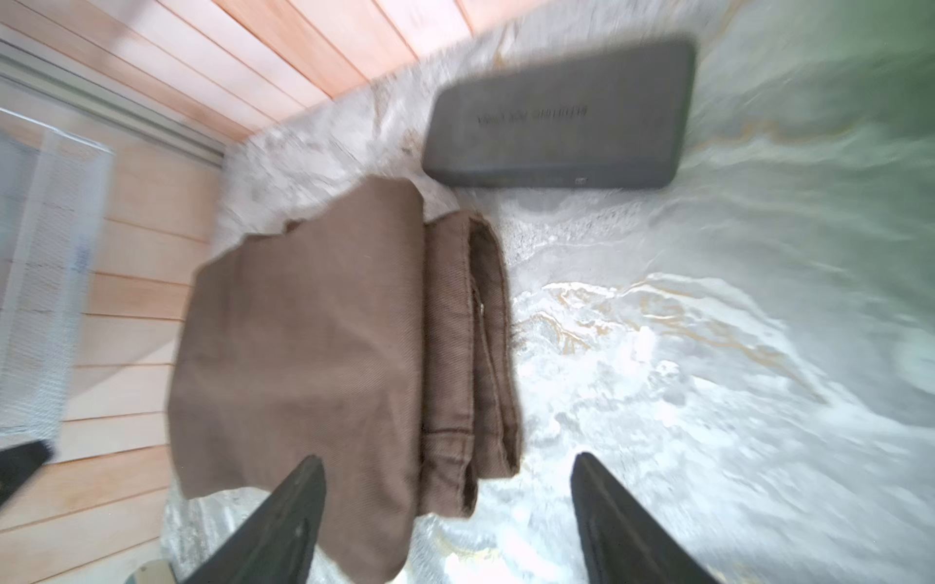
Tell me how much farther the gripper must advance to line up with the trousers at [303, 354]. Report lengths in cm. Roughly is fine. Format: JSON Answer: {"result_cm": 14}
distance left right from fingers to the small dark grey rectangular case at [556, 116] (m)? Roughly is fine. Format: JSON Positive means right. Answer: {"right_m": 0.07}
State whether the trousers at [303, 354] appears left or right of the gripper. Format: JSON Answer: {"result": "left"}
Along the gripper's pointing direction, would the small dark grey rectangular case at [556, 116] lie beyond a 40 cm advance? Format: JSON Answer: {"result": false}
